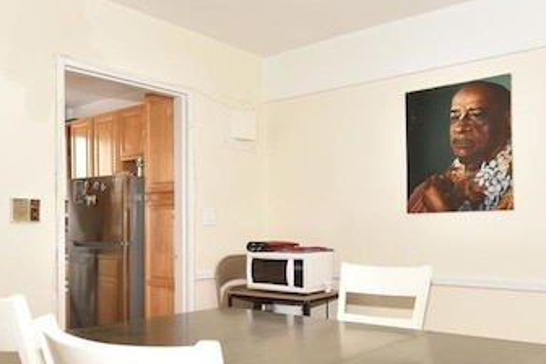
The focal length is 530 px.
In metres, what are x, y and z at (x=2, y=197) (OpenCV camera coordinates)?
(-1.30, 0.09, 2.77)

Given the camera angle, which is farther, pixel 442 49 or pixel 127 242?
pixel 127 242

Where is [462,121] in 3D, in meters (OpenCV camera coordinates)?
(1.11, -0.36, 3.06)

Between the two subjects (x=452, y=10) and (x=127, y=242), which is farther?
(x=127, y=242)

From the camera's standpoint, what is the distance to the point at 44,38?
118 inches

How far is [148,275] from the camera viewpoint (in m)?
4.11

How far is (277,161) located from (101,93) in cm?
189

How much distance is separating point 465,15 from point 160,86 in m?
1.90

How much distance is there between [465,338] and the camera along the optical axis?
1.59 metres

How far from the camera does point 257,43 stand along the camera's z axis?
3867mm

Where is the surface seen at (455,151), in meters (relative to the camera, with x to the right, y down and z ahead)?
(1.08, -0.18, 3.06)

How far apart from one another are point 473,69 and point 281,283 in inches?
66.2

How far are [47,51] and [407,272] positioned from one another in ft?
7.15

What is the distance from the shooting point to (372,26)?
3517mm

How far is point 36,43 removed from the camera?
296 centimetres

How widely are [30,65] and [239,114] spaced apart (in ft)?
4.62

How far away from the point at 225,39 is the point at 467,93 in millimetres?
1701

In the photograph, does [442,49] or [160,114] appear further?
[160,114]

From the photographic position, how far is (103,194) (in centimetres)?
438

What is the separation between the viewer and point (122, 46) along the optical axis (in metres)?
3.31

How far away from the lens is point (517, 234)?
2.80 meters
